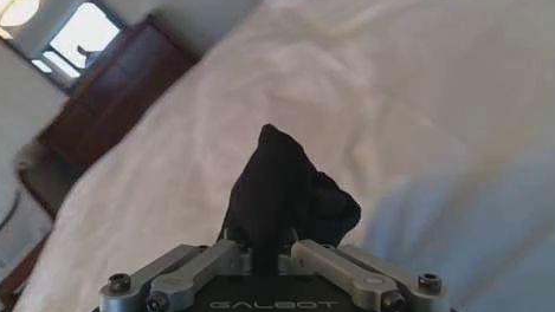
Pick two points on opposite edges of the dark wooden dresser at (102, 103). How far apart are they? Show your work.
Real size ≈ 116.4 cm
Opposite edges: (55, 153), (172, 32)
Size in the image = √((172 − 55)² + (153 − 32)²) = 168 px
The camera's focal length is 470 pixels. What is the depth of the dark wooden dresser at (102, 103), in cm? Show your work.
Distance = focal length × real size ÷ size in the image = 470 × 116.4 ÷ 168 = 325.6 cm
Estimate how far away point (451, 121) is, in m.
0.328
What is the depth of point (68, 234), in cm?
113.1
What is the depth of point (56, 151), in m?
3.208
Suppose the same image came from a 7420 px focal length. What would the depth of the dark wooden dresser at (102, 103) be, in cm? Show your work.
Distance = focal length × real size ÷ size in the image = 7420 × 116.4 ÷ 168 = 5141.0 cm
